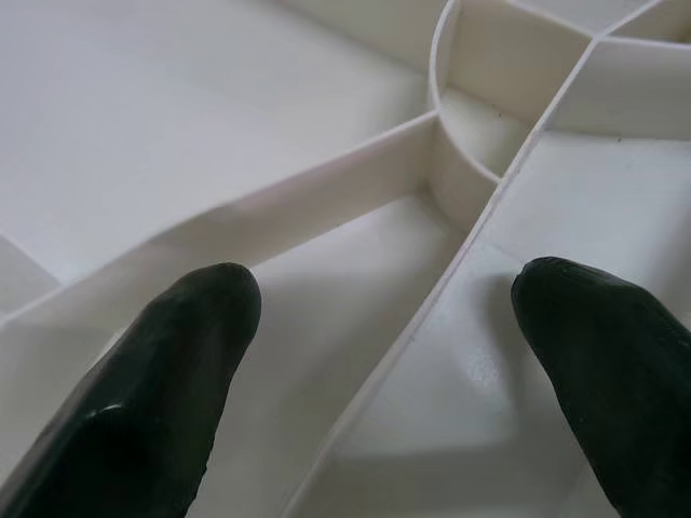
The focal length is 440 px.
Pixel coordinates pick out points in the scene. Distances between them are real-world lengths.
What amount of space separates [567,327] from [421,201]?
0.053 m

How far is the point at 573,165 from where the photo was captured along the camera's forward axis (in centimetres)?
12.0

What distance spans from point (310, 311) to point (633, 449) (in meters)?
0.073

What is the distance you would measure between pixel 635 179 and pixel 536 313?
0.190ft

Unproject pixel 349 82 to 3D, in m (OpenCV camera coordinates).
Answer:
(-0.001, -0.058, 0.143)

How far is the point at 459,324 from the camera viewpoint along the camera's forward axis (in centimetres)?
10.7

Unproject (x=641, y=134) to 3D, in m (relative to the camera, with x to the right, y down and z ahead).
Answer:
(0.080, -0.034, 0.120)

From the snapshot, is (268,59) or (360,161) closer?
(360,161)

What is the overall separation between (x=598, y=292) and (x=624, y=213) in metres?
0.056

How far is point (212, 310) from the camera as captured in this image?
2.97 inches

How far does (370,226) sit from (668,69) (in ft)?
0.257

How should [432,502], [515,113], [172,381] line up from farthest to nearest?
1. [515,113]
2. [432,502]
3. [172,381]

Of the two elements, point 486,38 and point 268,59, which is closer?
point 486,38

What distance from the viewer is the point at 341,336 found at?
0.110 m

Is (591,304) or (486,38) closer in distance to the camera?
(591,304)

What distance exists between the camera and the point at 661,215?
0.115m

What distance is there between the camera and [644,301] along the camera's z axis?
6.7cm

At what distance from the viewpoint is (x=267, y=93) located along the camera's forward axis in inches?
5.73

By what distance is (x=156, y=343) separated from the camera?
0.207ft

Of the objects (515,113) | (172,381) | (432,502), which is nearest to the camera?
(172,381)

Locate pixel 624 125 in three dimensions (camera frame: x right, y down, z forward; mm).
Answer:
(74, -36, 118)

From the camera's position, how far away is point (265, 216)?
0.334ft

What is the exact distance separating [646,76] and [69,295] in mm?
138
